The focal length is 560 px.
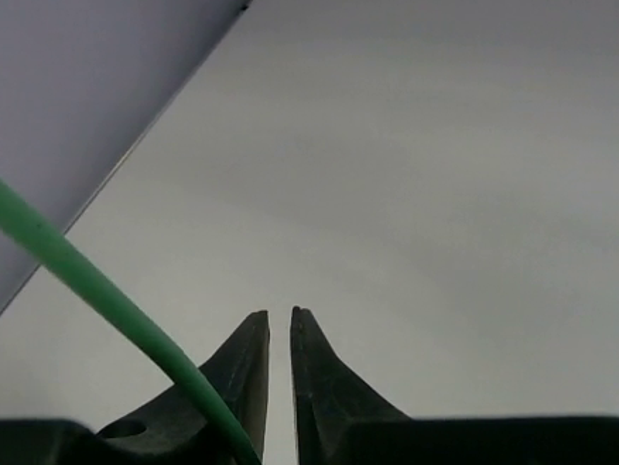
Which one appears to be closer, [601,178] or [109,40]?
[601,178]

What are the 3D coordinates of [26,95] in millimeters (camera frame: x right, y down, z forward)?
(-339, -164, 663)

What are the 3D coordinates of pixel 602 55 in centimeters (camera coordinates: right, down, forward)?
(23.1, -13.9, 44.6)

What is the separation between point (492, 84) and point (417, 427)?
493 mm

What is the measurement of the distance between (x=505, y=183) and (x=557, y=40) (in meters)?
0.153

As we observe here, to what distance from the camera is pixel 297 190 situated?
52.1 centimetres

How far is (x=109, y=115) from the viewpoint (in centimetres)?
74.0

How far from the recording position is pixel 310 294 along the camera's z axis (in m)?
0.443

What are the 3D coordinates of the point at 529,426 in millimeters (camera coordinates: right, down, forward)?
(13, 12, 33)

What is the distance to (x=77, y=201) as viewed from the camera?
2.434 feet

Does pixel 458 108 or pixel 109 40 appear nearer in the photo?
pixel 458 108

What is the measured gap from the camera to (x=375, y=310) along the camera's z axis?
1.338ft

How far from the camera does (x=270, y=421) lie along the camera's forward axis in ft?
1.294

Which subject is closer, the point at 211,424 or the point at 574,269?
the point at 211,424

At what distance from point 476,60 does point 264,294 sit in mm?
284

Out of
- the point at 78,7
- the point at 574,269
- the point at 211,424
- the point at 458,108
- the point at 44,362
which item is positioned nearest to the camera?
the point at 211,424

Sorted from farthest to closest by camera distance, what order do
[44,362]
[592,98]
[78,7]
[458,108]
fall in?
[78,7]
[44,362]
[458,108]
[592,98]

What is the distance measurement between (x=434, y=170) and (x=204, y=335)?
0.236 m

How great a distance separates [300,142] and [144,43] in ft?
1.073

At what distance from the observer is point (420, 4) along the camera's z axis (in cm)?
59.8

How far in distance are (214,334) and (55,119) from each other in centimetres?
40.0

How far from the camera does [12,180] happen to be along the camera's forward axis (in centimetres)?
67.7

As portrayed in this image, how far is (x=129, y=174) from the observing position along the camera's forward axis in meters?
0.674
